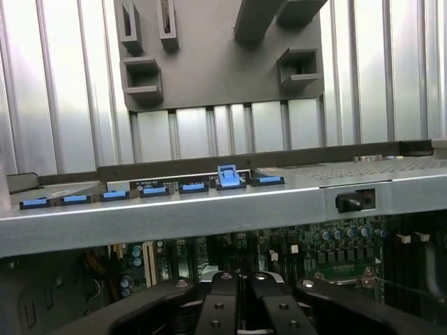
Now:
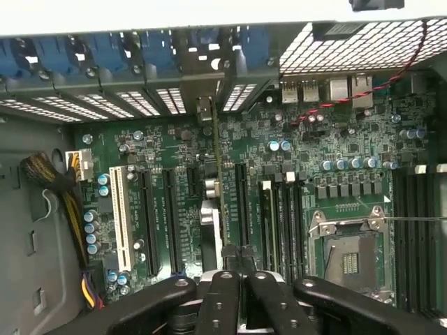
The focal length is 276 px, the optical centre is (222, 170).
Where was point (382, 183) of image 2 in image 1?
[373, 248]
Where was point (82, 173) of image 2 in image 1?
[120, 252]
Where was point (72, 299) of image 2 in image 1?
out of view
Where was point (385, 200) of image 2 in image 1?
[377, 261]
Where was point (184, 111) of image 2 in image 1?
hidden
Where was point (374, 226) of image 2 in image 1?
[367, 285]
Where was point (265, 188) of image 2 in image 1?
[273, 259]
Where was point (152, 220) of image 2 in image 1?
hidden
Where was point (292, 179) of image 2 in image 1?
[296, 251]
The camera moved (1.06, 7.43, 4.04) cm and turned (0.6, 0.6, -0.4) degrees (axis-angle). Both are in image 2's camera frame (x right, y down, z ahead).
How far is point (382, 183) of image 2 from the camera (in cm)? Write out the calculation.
In image 1: (373, 248)
Lens distortion: small
Corrected for the turn = (373, 248) rotated by (-0.6, -0.6, 0.4) degrees = (369, 252)
Disparity in y = 252 - 183 = 69 px
Pixels from centre = 252 - 170 = 82 px
Depth = (focal length * move down - pixels from centre * move ahead) / disparity = (276 * 7.43 - 82 * 4.04) / 69 = (2050.68 - 331.28) / 69 = 1719.4 / 69 = 24.9 cm
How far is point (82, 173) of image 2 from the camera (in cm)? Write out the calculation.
In image 1: (120, 252)
Lens distortion: small
Corrected for the turn = (120, 252) rotated by (-0.6, -0.6, 0.4) degrees = (116, 255)
Disparity in y = 255 - 173 = 82 px
Pixels from centre = 255 - 170 = 85 px
Depth = (focal length * move down - pixels from centre * move ahead) / disparity = (276 * 7.43 - 85 * 4.04) / 82 = (2050.68 - 343.4) / 82 = 1707.28 / 82 = 20.8 cm
